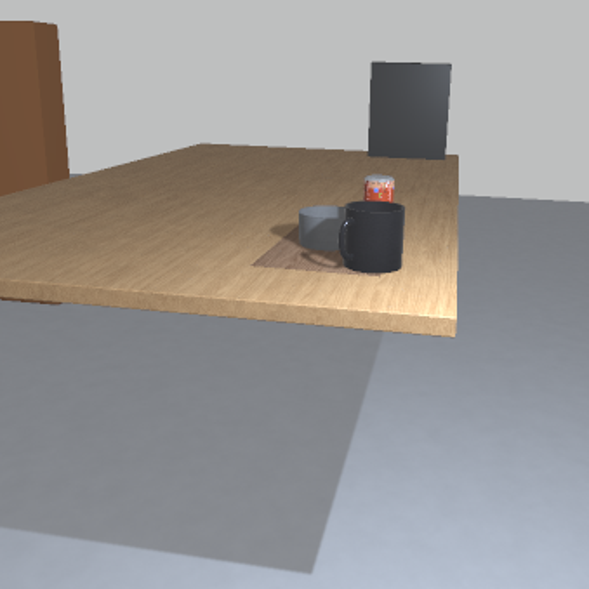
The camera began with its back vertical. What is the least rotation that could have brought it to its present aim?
19°

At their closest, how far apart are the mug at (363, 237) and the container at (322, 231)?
53 mm

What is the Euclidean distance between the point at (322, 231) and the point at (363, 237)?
148 mm

